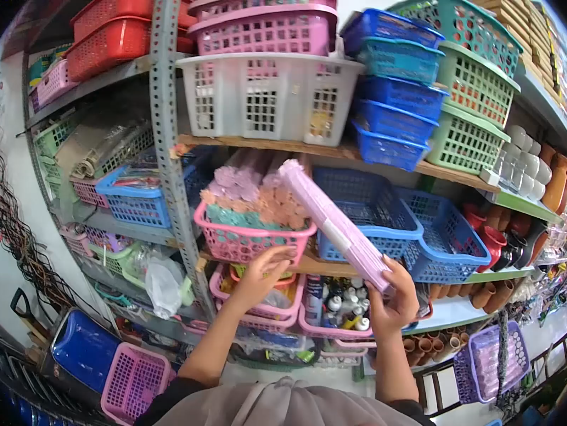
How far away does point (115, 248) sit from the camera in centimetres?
63.5

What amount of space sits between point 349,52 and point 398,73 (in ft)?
0.875

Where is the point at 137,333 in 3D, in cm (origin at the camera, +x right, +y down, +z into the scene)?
(-105.8, 87.2, 112.5)

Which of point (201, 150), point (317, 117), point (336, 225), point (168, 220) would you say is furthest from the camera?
point (201, 150)

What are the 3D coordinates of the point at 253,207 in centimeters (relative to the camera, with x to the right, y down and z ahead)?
(-8.1, -1.5, 58.4)

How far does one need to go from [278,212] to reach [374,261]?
35.2cm

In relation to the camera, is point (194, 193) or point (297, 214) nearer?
point (297, 214)

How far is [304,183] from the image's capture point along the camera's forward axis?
38.7 cm

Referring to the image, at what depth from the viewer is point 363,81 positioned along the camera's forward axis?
328mm

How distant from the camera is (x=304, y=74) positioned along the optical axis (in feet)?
1.045

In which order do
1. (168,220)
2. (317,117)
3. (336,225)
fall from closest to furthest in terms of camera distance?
(336,225) < (317,117) < (168,220)

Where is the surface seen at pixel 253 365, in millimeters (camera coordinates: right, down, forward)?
(-176, 896, 1042)

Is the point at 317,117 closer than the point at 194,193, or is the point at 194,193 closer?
the point at 317,117

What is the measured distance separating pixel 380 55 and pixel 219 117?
0.302 metres

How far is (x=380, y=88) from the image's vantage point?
283 millimetres

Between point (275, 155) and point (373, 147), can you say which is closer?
point (373, 147)

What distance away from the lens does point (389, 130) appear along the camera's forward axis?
0.309 m

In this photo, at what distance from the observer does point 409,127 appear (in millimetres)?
297

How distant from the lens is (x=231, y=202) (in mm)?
582

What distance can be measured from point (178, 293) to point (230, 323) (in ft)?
1.115

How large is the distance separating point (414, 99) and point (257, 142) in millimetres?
299

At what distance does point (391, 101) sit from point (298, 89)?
0.161m

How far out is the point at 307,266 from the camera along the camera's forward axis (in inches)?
24.09
